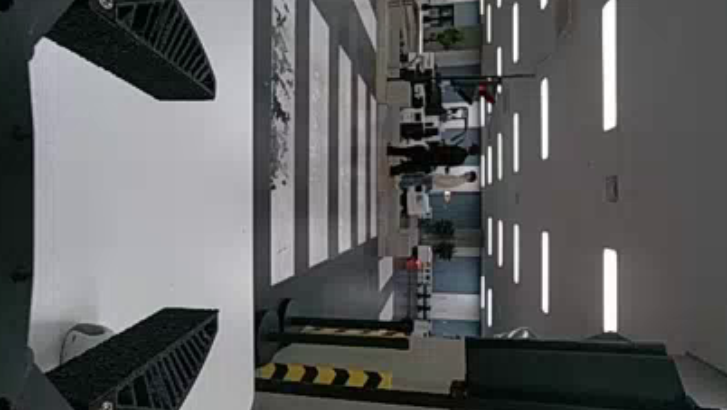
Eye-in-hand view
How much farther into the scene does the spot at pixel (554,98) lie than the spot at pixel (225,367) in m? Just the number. 5.0
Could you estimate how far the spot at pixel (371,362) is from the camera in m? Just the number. 2.5
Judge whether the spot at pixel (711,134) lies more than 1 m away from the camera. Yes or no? yes
